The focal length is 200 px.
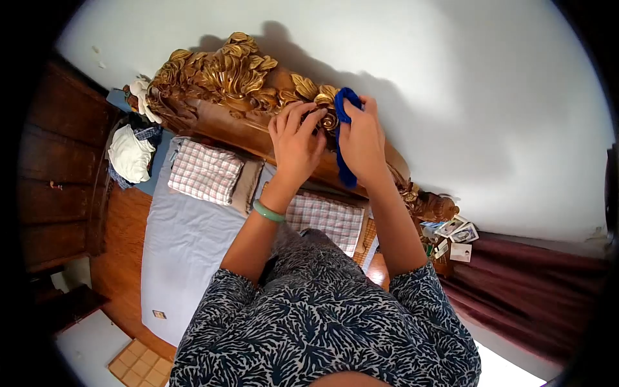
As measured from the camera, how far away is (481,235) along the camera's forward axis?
4.310 feet

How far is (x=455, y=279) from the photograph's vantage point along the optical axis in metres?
1.254

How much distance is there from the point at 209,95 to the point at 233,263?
411 millimetres

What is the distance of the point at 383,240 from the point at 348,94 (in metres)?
0.260

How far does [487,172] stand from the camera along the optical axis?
0.722 metres

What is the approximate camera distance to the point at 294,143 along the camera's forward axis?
302 millimetres

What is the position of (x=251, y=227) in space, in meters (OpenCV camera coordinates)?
(-0.120, 0.061, 0.334)

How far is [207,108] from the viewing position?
1.059 m

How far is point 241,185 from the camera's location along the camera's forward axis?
1178 millimetres

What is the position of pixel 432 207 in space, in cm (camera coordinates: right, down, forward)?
(60.5, 7.4, 92.4)

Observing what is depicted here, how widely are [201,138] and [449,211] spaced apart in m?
1.657

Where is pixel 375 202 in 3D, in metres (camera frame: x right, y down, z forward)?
(0.087, 0.013, 0.294)

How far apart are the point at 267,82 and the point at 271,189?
190 mm

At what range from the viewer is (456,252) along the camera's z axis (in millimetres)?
1254

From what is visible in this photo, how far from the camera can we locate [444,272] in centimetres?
133.5

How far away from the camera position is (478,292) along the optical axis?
1.038 meters
